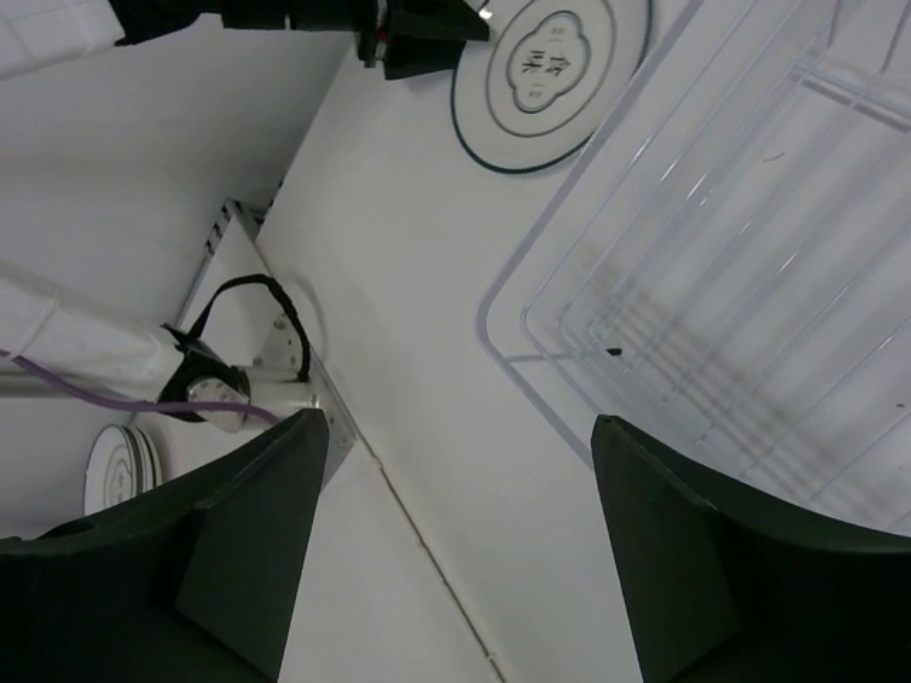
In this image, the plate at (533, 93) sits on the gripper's right.
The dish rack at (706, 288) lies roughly 26 cm from the fingertips.
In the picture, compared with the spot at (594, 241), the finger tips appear lower.
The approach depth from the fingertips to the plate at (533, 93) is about 36 cm.
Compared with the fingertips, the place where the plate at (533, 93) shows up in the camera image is higher.
